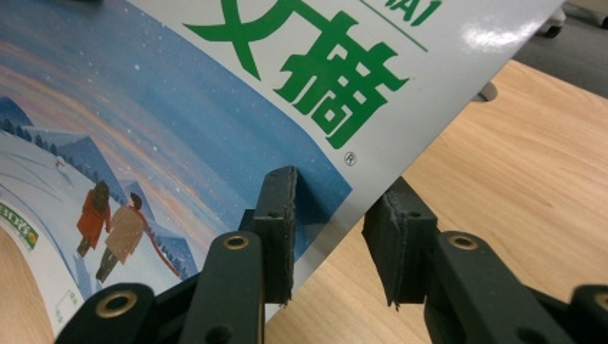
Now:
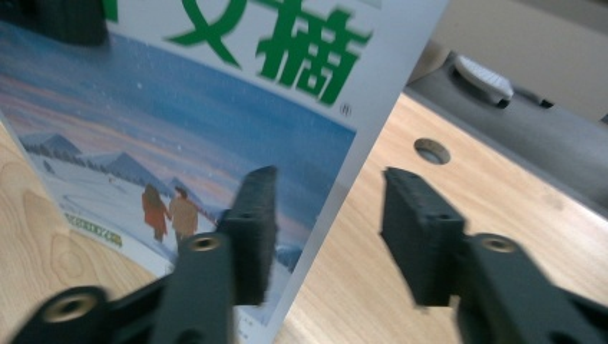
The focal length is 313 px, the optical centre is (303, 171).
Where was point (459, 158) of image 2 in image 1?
[508, 91]
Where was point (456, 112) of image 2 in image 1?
hidden
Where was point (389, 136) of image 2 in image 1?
hidden
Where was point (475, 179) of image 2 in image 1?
[531, 115]
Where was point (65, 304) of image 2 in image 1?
on the gripper
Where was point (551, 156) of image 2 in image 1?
out of view
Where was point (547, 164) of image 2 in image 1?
out of view
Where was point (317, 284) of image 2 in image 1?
[341, 259]
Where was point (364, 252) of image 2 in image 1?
hidden
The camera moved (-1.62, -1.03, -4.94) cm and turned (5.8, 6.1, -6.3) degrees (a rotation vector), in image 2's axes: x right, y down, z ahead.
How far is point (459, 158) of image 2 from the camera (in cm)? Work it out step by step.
Same point in image 1: (508, 91)
Lens distortion: small
With the camera's turn undone = (508, 91) rotated by (-5.8, -6.1, 6.3) degrees = (466, 147)
Disparity in y = 147 − 158 = -11 px
Pixels from centre = 147 − 171 = -24 px
Depth = (focal length × move down − pixels from centre × move ahead) / disparity = (313 × (-1.03) − (-24) × (-4.94)) / (-11) = (-322.39 − 118.56) / (-11) = -440.95 / (-11) = 40.1 cm
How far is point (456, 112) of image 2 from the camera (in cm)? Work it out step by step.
Same point in image 1: hidden, so can't triangulate
Depth by eye ≈ 163.5 cm
